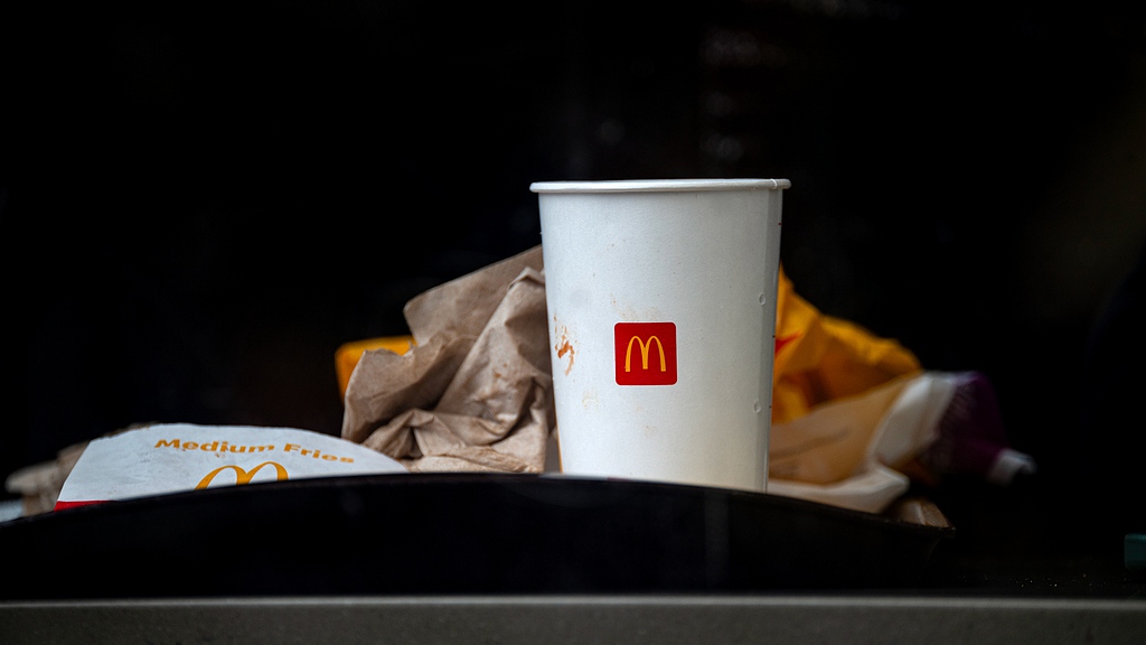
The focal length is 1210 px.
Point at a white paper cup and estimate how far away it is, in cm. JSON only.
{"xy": [663, 326], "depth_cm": 39.6}
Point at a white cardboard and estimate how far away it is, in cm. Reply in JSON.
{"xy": [208, 461], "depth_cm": 41.7}
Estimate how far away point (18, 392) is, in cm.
61.1
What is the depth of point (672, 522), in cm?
35.5
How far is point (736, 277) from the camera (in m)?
0.40
